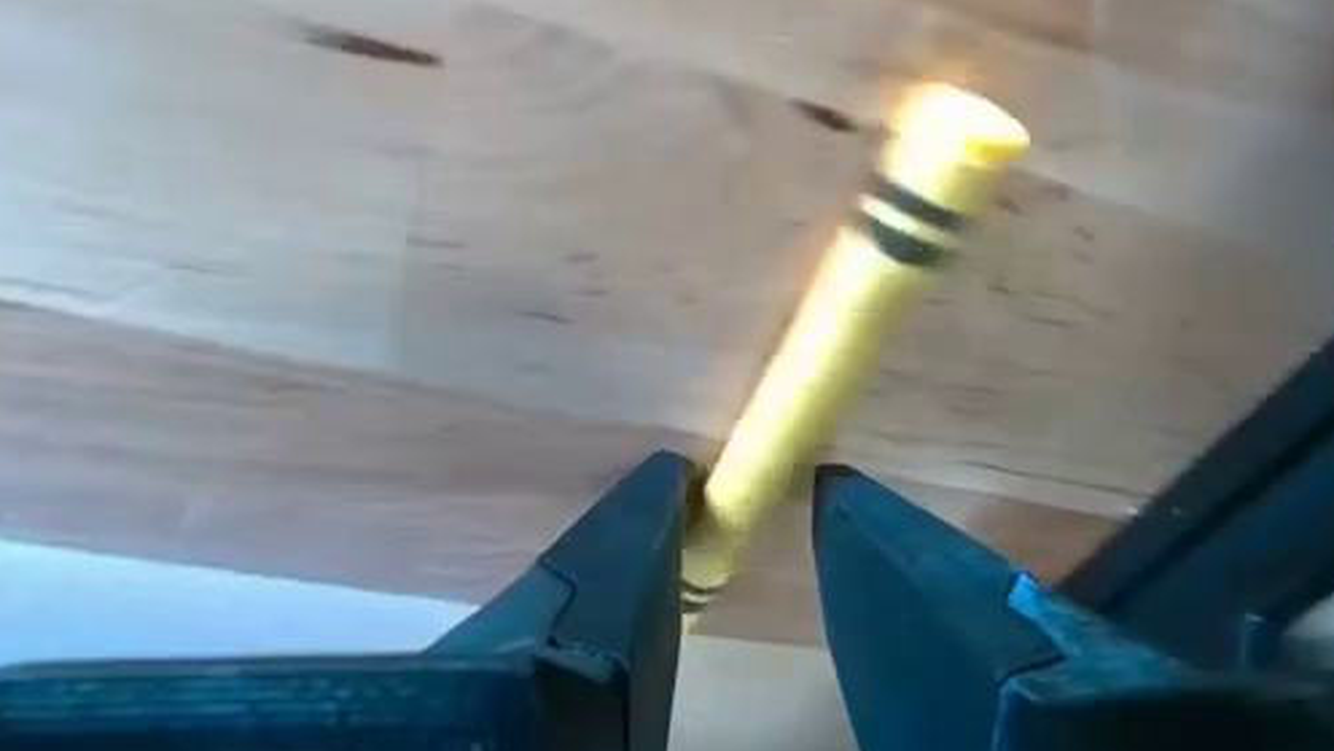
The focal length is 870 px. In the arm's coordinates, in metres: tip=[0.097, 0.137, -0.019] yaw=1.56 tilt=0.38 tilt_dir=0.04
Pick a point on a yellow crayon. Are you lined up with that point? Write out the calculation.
Yellow crayon: pixel (961, 141)
Going straight down, the gripper lands at: (764, 495)
Offset right in the picture: about 0.013 m
Offset up in the picture: about 0.050 m
Picture right, in the arm's axes = (cos(yaw), sin(yaw)) = (cos(1.56), sin(1.56)) = (0.011, 1.000)
Picture up, in the arm's axes = (-sin(yaw), cos(yaw)) = (-1.000, 0.011)
Move = offset right * picture right + offset up * picture up = 0.013 * (0.011, 1.000) + 0.050 * (-1.000, 0.011) = (-0.050, 0.014) m
Target = tip + move = (0.097, 0.137) + (-0.050, 0.014) = (0.047, 0.151) m
Length of the move = sqrt((-0.050)^2 + 0.014^2) = 0.052 m
Lined up (within 0.02 m)? 0.052 >= 0.02, so no
